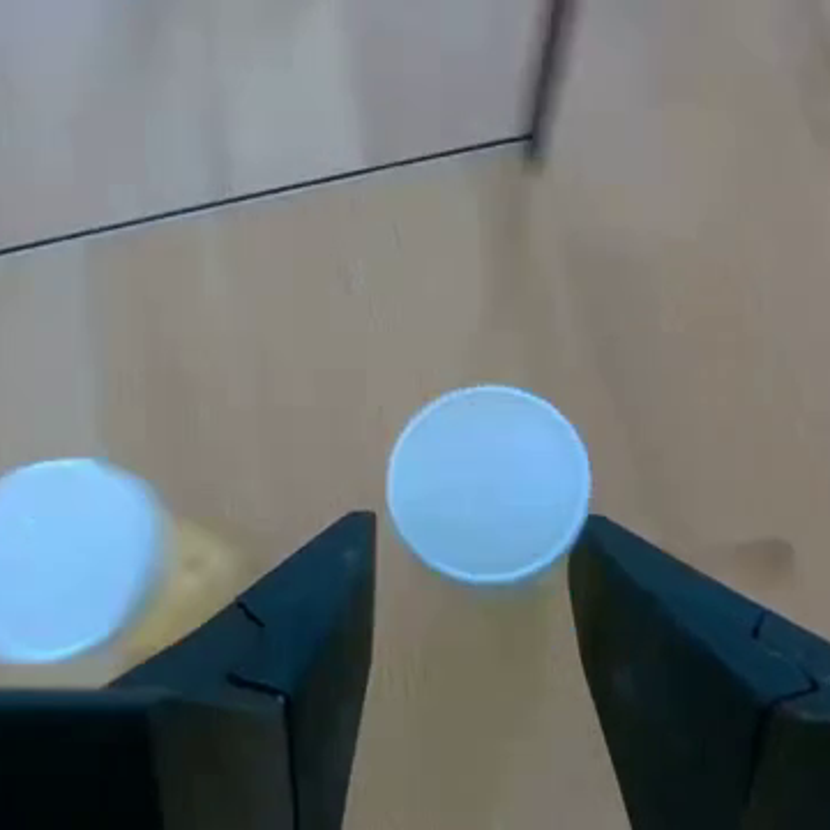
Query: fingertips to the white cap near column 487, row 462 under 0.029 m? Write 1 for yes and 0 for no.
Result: 1
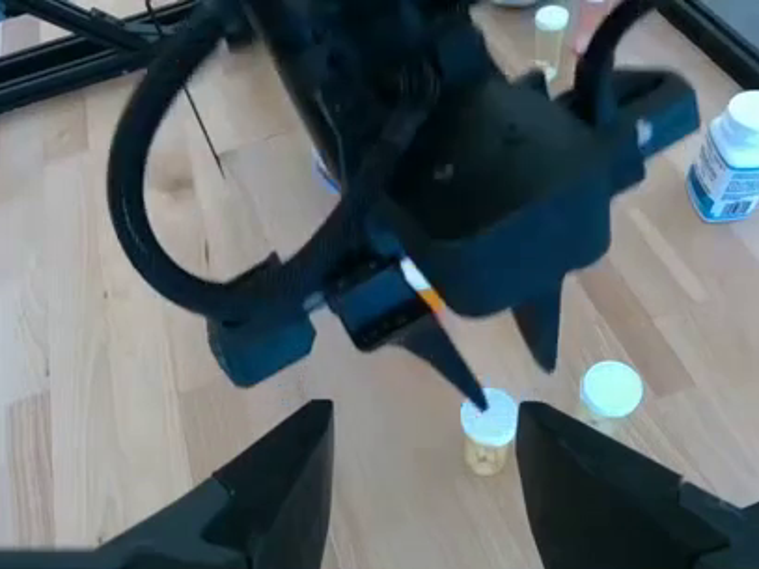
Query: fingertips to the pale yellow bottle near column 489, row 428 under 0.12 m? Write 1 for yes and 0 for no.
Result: 0
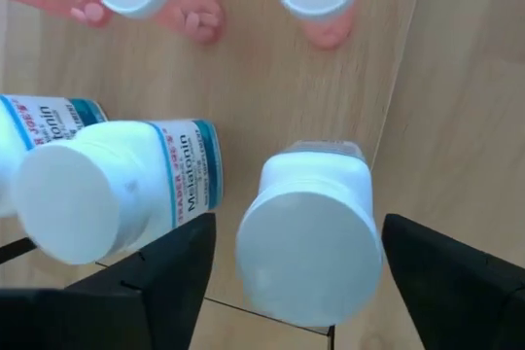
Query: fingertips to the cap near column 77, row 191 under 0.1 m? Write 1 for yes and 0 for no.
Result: 1
